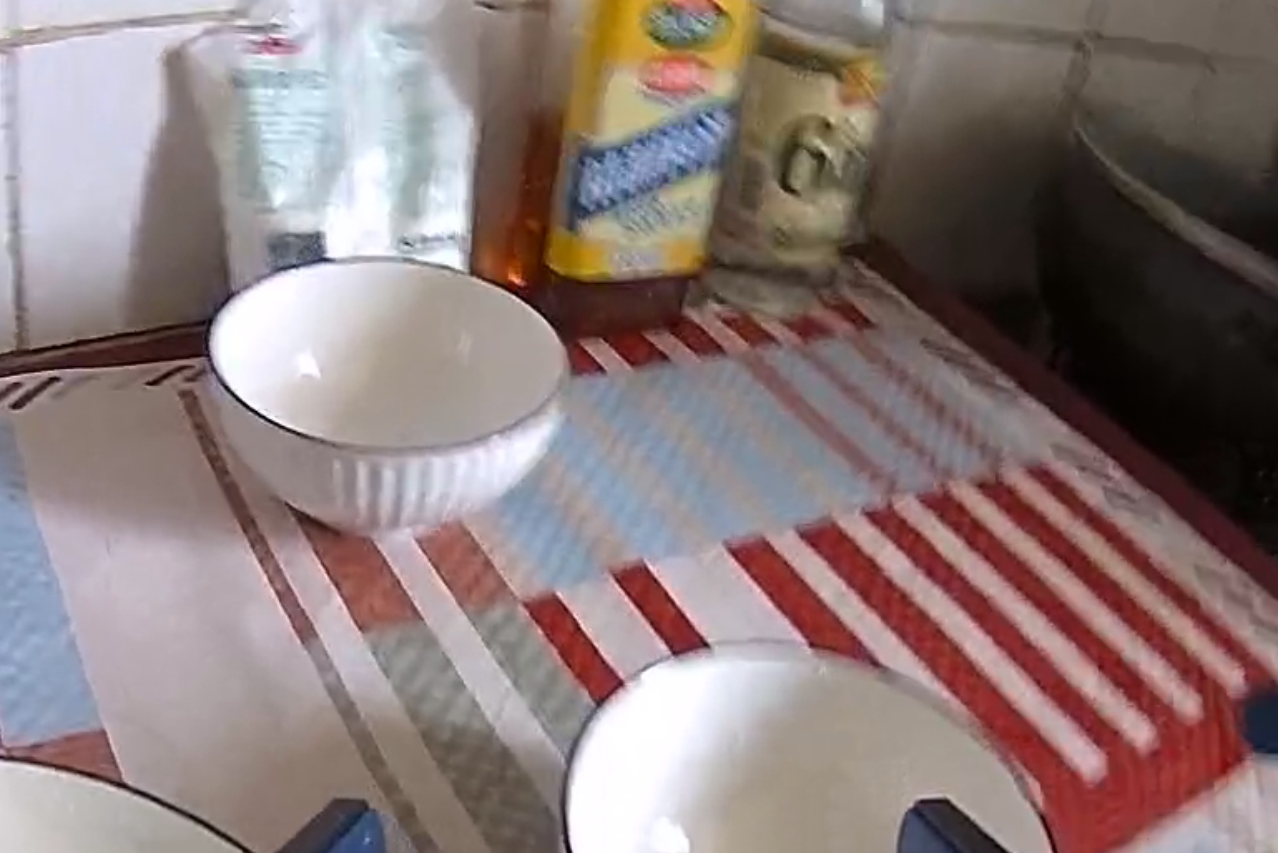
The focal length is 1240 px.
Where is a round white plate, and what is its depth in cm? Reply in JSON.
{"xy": [19, 847], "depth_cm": 24.8}
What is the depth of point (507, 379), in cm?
42.6
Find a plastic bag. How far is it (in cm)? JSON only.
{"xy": [343, 133], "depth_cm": 45.5}
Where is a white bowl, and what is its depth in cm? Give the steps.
Position in the image: (388, 396)
Opposite edges: (210, 396), (560, 396)
Apparent span = 560 - 210 = 350 px
Physical span ≈ 11.4 cm
Depth = focal length × physical span / apparent span = 1240 × 11.4 / 350 = 40.4 cm
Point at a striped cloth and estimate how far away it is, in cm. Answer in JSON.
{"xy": [47, 569], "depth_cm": 36.9}
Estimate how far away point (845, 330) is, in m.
0.60
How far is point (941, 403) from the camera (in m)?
0.56
